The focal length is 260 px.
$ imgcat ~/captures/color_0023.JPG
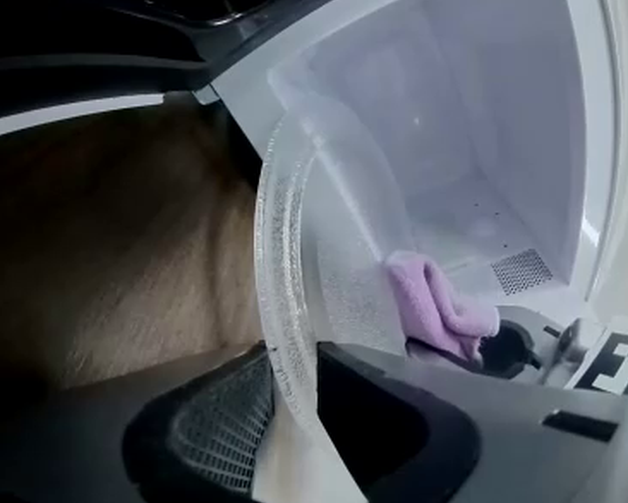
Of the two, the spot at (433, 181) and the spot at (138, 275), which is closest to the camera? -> spot at (138, 275)
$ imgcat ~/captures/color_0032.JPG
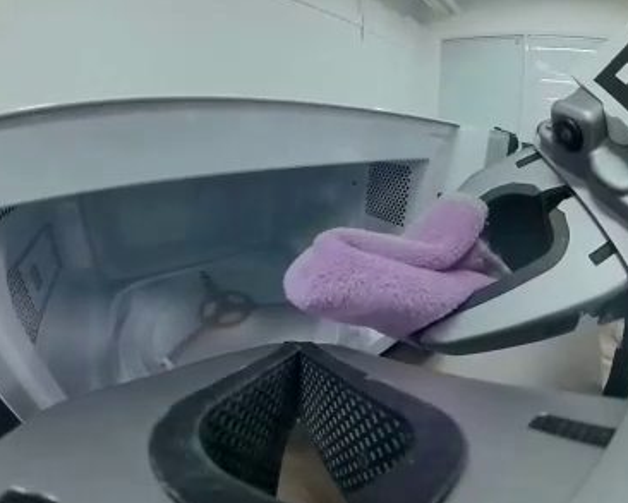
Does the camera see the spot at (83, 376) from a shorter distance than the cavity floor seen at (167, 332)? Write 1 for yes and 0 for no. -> 1
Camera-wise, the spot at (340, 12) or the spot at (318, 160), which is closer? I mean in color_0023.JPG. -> spot at (340, 12)
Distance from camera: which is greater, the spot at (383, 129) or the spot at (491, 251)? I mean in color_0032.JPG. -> spot at (383, 129)
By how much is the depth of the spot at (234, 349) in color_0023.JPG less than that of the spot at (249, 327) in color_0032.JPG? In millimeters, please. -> 151
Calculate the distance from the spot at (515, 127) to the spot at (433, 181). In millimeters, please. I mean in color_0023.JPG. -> 176
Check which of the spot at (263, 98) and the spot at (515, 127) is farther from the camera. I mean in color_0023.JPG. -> spot at (515, 127)
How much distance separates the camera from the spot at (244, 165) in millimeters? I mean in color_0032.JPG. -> 107
